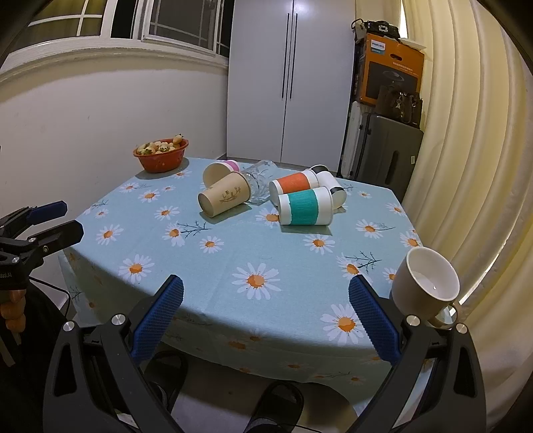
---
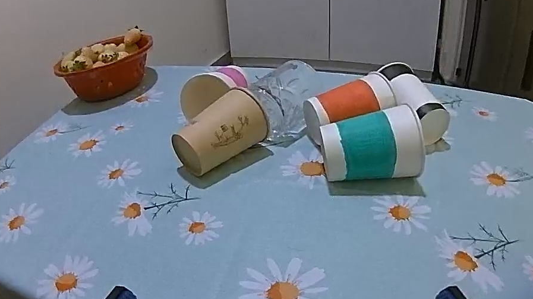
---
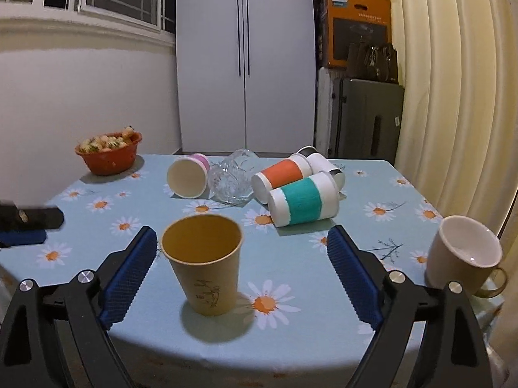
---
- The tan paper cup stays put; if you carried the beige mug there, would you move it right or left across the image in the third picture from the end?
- Left
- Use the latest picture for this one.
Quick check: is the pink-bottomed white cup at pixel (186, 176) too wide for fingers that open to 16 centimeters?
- No
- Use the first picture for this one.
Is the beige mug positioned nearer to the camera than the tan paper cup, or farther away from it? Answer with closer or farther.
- Closer
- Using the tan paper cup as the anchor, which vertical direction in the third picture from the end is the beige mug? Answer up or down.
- Down
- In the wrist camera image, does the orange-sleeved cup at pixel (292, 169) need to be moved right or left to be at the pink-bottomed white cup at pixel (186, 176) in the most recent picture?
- Left
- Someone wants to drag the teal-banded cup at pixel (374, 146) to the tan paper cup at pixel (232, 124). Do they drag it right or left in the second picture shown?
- Left
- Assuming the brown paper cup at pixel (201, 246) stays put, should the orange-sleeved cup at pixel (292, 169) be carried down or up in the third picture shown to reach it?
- Down
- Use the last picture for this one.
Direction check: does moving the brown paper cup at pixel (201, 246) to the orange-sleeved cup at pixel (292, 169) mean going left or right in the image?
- Right
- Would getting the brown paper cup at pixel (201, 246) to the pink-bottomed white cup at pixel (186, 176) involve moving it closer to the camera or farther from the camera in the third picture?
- Farther
